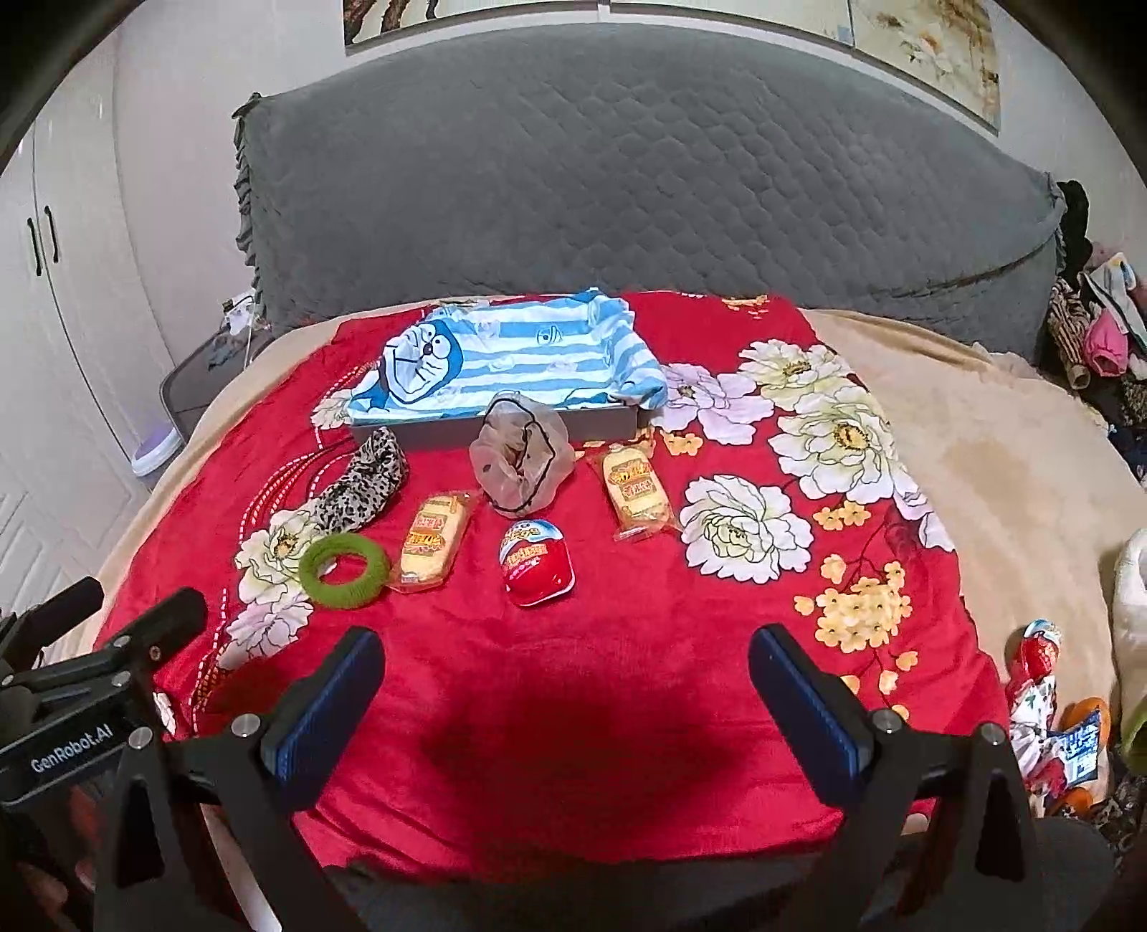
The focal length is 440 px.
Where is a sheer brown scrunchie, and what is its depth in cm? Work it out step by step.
Pixel: (522, 458)
Edges: (496, 509), (547, 405)
Span in pixels = √((547 - 496)² + (509 - 405)²) = 116 px
Real span ≈ 10.1 cm
Depth = focal length × real span / span in pixels = 440 × 10.1 / 116 = 38.3 cm
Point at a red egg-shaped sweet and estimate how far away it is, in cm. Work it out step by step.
Pixel: (536, 563)
Edges: (523, 519), (545, 602)
Span in pixels = √((545 - 523)² + (602 - 519)²) = 86 px
Real span ≈ 6.0 cm
Depth = focal length × real span / span in pixels = 440 × 6.0 / 86 = 30.7 cm
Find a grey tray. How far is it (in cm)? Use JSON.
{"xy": [603, 422], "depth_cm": 41.2}
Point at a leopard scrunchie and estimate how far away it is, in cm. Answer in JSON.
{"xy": [363, 481], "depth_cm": 37.7}
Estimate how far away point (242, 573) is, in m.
0.32
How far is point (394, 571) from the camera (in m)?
0.32
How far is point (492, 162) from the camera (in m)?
0.62
